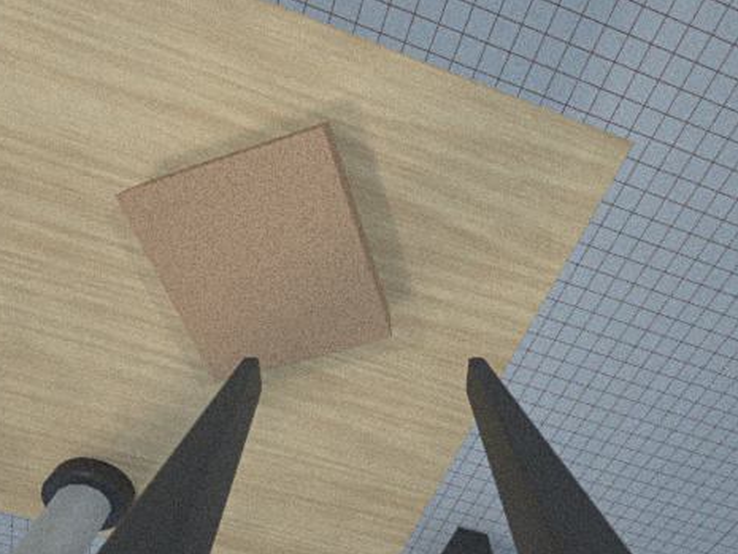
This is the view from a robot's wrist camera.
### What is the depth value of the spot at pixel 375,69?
31.3 centimetres.

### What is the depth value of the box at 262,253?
31.8 centimetres.

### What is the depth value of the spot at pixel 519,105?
32.4 centimetres.

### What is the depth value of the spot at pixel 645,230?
121.4 centimetres.

